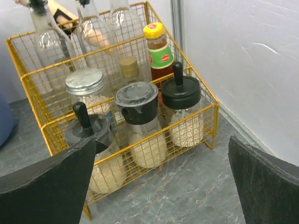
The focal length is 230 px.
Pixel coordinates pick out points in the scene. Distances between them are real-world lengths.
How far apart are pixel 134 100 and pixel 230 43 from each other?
0.299 m

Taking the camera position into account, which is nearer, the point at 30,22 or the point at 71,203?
the point at 71,203

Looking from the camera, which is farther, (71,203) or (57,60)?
(57,60)

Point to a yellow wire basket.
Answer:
(205, 105)

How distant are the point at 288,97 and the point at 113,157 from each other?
0.305 m

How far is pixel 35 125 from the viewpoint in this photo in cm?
58.6

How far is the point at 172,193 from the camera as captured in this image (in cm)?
38.3

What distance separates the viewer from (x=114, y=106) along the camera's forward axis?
361 millimetres

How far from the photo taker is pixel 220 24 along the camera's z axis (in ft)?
1.647

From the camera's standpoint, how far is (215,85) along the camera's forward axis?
0.622m

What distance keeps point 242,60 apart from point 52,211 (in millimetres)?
468

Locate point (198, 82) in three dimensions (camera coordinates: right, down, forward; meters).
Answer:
(0.077, -0.046, 0.358)

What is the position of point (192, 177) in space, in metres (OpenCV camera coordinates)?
(0.078, 0.116, 0.401)

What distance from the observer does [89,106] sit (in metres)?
0.343

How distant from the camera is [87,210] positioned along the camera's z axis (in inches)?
14.60

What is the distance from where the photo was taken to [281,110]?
40.2 centimetres

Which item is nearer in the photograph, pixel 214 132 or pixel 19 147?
pixel 214 132

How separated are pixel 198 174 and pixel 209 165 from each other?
0.102ft
